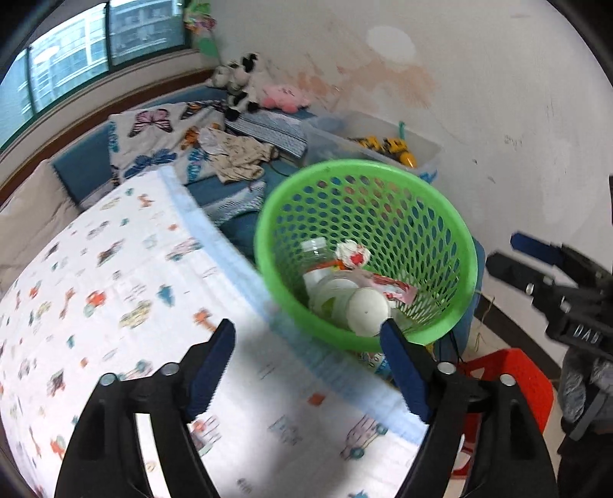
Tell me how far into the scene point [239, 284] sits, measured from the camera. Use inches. The camera is 9.7 inches from point [239, 284].
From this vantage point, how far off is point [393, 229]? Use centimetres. About 38.8 centimetres.
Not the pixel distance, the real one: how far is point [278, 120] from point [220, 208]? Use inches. They're about 19.0 inches apart.
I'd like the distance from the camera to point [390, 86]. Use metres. That's 0.655 metres.
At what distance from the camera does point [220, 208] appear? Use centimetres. Somewhere near 77.6 centimetres.
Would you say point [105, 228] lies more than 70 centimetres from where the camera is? no
